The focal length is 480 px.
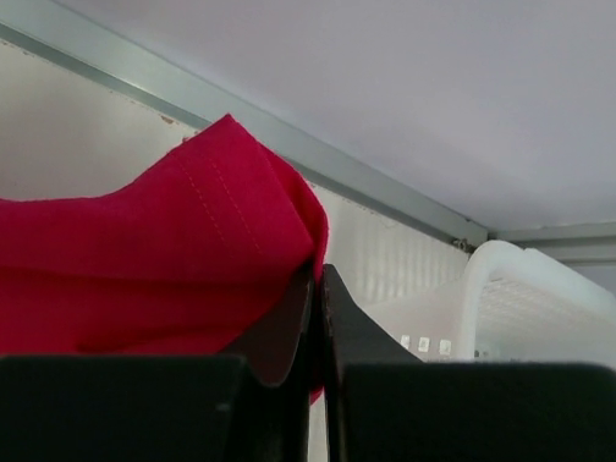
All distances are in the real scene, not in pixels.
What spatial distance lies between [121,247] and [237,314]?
0.038 metres

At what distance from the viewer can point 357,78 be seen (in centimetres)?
23.8

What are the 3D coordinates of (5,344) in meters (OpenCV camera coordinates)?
(-0.082, 0.031, 0.133)

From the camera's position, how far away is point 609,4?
16.1 centimetres

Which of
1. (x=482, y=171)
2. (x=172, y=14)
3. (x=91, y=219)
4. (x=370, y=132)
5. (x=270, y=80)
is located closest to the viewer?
(x=91, y=219)

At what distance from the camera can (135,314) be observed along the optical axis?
137mm

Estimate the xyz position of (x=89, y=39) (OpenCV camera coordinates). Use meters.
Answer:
(-0.099, -0.087, 0.217)

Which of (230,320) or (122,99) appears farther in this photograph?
(122,99)

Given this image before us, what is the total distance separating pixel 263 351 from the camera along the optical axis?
0.273ft

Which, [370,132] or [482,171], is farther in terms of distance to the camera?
[482,171]

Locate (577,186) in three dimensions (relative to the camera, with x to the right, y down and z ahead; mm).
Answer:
(186, -31, 321)

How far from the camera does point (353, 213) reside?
31.2 cm

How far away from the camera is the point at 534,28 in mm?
180

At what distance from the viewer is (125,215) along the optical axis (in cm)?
13.4

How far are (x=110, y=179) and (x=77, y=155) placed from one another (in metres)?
0.016

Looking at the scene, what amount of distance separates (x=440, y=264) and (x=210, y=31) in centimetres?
24.2

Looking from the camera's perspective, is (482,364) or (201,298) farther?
(201,298)

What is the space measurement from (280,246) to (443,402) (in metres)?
0.109

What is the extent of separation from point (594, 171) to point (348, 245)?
0.534 feet

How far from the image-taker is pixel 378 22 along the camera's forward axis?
19.3 cm

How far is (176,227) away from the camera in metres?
0.138

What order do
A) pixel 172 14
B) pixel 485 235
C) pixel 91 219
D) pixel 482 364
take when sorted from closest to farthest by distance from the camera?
pixel 482 364
pixel 91 219
pixel 172 14
pixel 485 235

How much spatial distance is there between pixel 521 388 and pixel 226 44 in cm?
22.6
